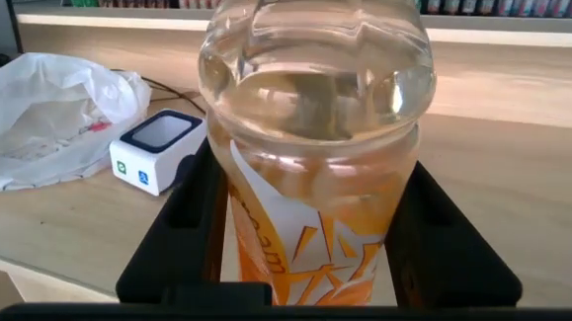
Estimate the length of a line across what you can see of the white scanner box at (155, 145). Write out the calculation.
Physical size ≈ 12.6 cm
Edge pixels: (135, 186), (173, 110)
Size in pixels = √((173 - 135)² + (186 - 110)²) = 85 px
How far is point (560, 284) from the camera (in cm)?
31.9
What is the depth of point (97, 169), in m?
0.47
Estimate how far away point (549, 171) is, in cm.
46.7
